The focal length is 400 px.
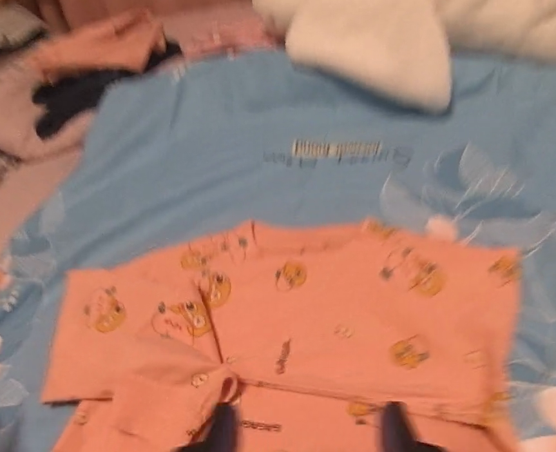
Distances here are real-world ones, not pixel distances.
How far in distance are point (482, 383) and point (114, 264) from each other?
0.380m

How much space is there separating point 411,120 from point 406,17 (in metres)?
0.146

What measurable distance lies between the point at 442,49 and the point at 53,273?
546mm

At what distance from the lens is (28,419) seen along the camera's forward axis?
0.285m

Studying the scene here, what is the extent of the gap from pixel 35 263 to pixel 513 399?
1.869ft

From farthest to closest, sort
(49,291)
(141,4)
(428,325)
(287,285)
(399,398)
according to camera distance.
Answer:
1. (141,4)
2. (49,291)
3. (287,285)
4. (428,325)
5. (399,398)

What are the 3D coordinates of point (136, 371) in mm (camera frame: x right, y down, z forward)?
(-117, 112, 292)

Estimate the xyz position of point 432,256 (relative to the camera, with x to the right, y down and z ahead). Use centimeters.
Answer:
(12.5, 2.2, 30.6)

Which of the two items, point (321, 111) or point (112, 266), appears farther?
point (321, 111)

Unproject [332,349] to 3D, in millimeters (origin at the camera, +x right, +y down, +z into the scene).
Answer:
(39, 86, 269)

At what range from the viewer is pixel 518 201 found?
33.9 cm

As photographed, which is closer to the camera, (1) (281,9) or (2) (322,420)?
(2) (322,420)

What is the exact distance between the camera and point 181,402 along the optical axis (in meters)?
0.264

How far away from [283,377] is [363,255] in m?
0.123

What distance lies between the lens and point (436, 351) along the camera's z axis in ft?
0.800

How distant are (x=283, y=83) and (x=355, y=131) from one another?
145 mm

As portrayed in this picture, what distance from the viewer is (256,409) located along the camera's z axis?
0.247 metres

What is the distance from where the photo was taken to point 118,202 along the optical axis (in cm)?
52.6

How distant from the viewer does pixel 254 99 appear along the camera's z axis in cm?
58.8

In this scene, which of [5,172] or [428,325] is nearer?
[428,325]

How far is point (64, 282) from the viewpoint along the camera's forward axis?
421mm

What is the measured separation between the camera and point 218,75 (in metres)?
0.624

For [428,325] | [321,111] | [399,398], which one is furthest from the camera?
[321,111]
